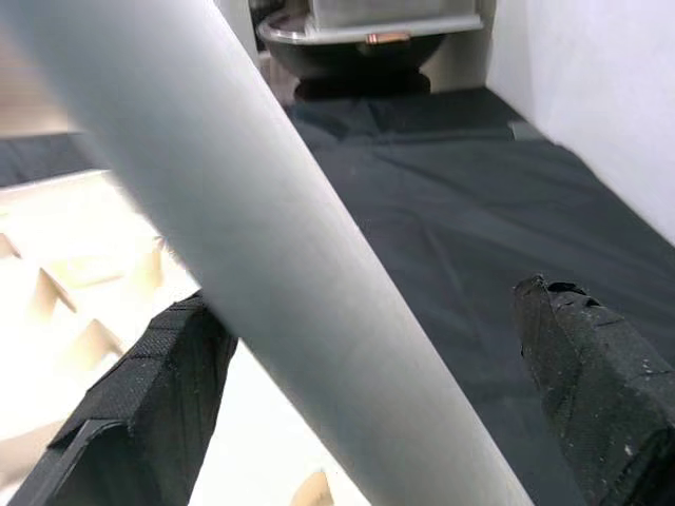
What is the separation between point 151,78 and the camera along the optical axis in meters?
0.064

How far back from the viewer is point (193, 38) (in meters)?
0.067

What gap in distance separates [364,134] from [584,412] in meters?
0.522

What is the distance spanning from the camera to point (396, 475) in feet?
0.276

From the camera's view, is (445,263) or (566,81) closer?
(445,263)

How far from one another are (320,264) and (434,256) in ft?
0.948

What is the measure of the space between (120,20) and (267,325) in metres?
0.052

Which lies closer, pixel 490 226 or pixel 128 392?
pixel 128 392

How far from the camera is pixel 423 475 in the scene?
8.5cm

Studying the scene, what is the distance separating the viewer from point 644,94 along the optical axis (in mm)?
378

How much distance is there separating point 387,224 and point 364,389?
324 millimetres

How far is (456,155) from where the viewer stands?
494 millimetres

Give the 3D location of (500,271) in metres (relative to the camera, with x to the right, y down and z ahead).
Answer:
(0.124, 0.016, 0.333)

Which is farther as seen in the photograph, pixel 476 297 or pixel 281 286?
pixel 476 297

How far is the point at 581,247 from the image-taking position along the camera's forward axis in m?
0.356

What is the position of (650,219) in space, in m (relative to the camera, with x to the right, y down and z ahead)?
(0.275, -0.028, 0.379)

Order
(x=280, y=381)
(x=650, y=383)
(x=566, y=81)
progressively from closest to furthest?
1. (x=650, y=383)
2. (x=280, y=381)
3. (x=566, y=81)

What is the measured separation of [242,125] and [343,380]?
4.8 cm

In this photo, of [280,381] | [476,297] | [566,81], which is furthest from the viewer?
[566,81]

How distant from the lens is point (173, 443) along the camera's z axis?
2.68 inches

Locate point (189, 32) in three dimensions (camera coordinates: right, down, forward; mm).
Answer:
(-25, -35, 66)

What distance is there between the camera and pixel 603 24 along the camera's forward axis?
1.366 ft

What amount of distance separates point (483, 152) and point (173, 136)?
1.582 feet
